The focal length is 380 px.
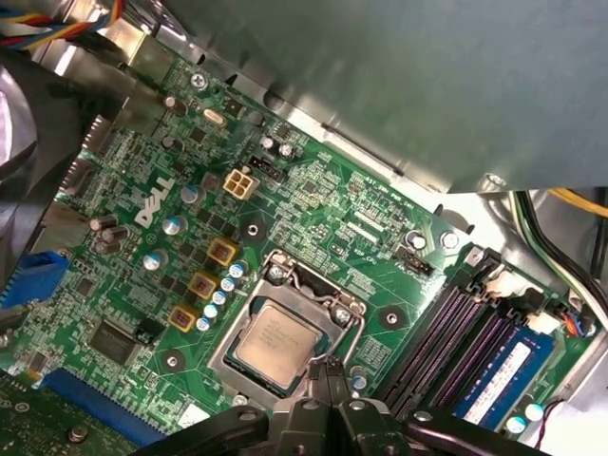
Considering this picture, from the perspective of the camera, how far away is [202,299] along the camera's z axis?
17.7 centimetres

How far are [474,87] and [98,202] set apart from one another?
6.72 inches

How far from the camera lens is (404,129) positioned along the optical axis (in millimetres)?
110

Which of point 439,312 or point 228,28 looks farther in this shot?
point 439,312

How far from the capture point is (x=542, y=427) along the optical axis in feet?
0.574

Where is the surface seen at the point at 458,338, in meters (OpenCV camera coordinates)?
(0.069, 0.047, 0.167)

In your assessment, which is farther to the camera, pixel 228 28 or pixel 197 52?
pixel 197 52

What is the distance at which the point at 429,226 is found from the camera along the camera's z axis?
16.9cm

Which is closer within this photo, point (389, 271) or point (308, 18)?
point (308, 18)

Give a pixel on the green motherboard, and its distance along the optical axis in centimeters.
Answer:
(313, 204), 17.1 centimeters

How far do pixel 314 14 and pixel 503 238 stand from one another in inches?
5.67

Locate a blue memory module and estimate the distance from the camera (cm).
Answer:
[503,375], 15.5 cm

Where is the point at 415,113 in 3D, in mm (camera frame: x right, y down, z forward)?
(27, -29, 92)

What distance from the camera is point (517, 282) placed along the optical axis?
0.529 feet

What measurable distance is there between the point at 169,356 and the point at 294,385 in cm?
6.2

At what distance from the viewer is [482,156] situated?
92 millimetres

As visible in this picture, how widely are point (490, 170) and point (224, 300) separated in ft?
0.396

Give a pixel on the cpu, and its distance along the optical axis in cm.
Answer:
(274, 344), 17.2 cm

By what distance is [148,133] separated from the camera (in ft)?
0.563

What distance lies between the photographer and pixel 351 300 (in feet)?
0.560
